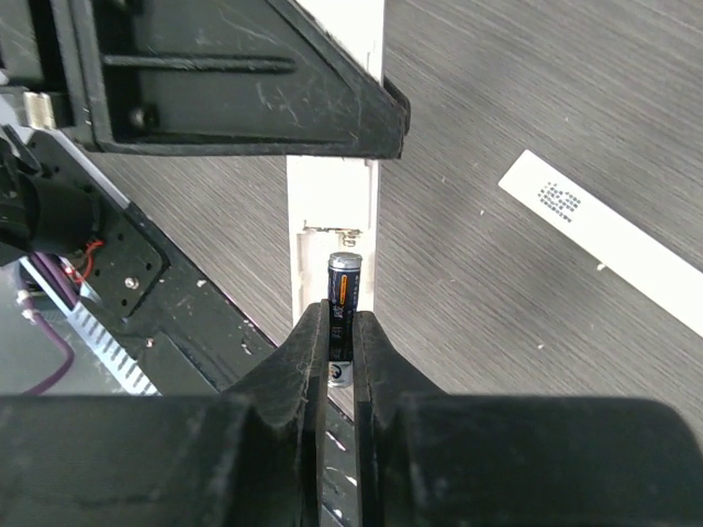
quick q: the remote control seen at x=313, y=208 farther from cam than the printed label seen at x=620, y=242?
No.
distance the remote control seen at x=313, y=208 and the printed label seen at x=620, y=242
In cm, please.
22 cm.
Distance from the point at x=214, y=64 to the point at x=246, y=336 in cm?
28 cm.
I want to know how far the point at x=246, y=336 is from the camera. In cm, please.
37 cm.
